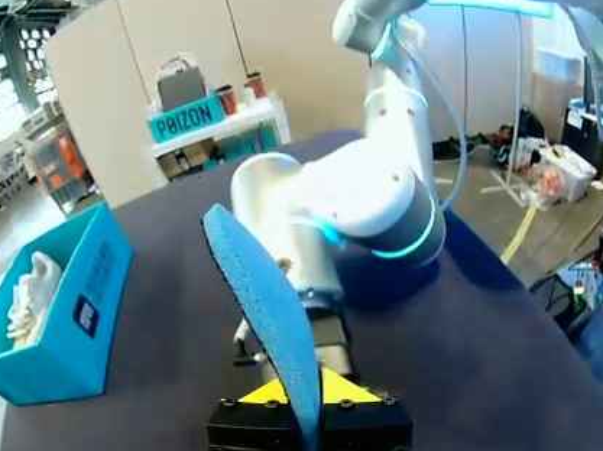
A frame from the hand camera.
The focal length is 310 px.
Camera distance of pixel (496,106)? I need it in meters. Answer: 2.062 meters
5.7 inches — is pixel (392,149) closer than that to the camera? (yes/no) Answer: no
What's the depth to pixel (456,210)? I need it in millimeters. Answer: 1692 millimeters
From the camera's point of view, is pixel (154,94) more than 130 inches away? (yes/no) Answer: no
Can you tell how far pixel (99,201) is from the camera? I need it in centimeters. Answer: 318.8 centimeters
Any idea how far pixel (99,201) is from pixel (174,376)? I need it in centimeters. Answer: 370.6 centimeters
